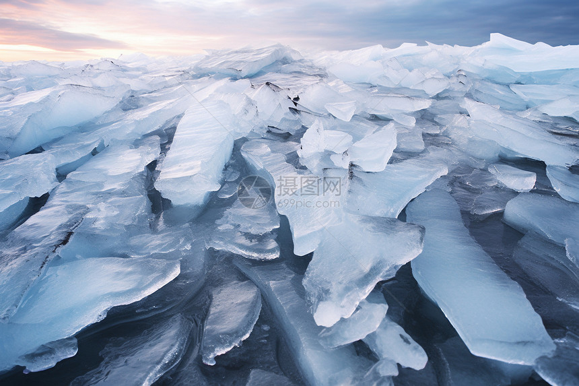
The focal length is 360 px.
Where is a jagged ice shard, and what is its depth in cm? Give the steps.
Location: (474, 286)
Edges: (413, 201), (529, 363)
Apparent span = sqrt((529 - 413)**2 + (363 - 201)**2) = 199 px
Real span ~ 85.0 cm
Distance = focal length * real span / apparent span = 360 * 85.0 / 199 = 153.8 cm
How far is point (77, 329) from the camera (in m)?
1.495
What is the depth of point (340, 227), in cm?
183.7
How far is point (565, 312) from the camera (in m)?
1.508
